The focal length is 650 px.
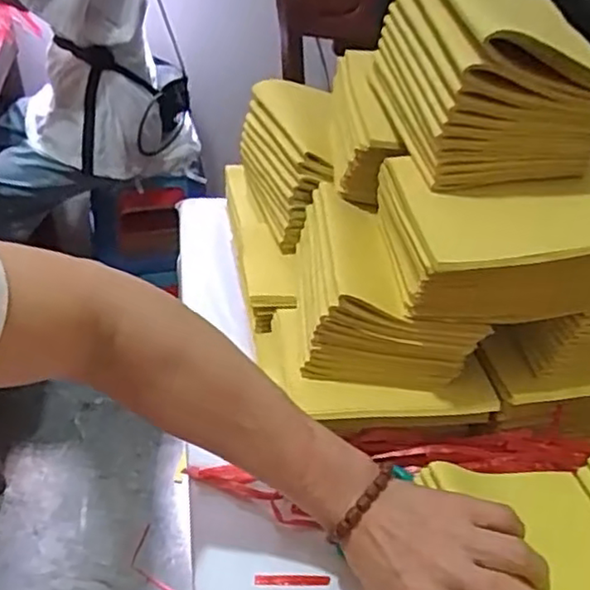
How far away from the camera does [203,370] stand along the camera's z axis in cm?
36.2

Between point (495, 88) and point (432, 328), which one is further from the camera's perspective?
point (432, 328)

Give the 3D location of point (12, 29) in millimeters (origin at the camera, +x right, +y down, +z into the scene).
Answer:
(-740, -691, 1751)

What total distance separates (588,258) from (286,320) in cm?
24.9

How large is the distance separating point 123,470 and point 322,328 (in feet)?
4.183

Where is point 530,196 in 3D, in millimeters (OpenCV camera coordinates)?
(162, -67, 460)

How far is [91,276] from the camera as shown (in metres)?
0.343

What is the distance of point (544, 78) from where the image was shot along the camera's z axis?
40.9 centimetres

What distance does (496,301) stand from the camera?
454mm

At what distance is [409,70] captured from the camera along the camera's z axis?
0.496m

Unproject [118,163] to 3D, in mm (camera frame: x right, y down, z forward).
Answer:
(-406, -300, 1524)

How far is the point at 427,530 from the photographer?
379mm

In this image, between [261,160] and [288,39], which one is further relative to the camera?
[288,39]

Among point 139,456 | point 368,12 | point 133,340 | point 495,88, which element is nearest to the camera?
point 133,340

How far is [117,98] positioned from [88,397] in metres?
0.794

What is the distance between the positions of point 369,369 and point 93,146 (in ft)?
3.920

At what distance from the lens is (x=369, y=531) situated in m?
0.386

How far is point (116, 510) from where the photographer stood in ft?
4.992

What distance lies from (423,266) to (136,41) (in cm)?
122.5

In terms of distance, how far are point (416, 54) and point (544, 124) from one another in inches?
4.24

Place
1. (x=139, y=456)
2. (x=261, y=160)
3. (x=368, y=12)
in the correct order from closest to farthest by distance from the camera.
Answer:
(x=261, y=160), (x=368, y=12), (x=139, y=456)

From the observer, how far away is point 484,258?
41.9 cm
